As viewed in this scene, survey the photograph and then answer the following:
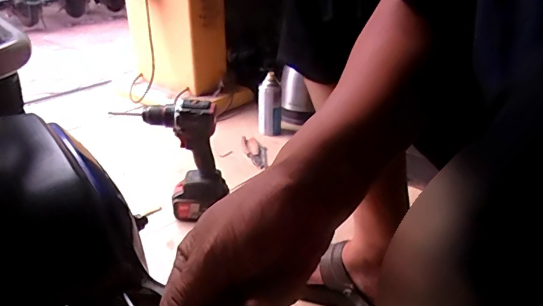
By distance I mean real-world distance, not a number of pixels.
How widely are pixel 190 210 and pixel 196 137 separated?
0.161 metres

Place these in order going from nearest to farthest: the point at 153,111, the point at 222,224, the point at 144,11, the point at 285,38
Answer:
1. the point at 222,224
2. the point at 285,38
3. the point at 153,111
4. the point at 144,11

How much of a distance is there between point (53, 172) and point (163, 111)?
470 millimetres

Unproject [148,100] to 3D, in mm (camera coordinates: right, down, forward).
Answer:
(-407, -174, 1452)

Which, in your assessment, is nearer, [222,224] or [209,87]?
[222,224]

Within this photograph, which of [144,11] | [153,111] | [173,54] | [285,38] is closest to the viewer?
[285,38]

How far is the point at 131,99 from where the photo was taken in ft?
4.771

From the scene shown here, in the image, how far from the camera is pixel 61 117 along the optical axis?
53.41 inches

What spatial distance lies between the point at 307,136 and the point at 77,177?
0.653 feet

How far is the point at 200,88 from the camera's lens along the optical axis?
1.362 meters

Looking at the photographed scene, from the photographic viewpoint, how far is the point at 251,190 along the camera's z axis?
286 mm

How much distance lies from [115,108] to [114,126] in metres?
0.087

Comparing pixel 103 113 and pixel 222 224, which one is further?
pixel 103 113

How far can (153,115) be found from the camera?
2.716 ft

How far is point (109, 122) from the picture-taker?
55.74 inches

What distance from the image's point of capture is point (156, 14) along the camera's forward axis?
137.4cm

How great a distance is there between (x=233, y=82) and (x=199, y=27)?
8.52 inches

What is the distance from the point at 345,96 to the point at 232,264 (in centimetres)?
15.8

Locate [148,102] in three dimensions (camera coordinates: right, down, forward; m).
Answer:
(-0.408, -0.167, 1.456)

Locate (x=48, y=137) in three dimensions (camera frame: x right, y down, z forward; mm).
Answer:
(-189, -13, 372)

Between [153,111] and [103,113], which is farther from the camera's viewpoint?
[103,113]

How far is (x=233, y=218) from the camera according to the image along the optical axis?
27.5 cm

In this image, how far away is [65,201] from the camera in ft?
1.155
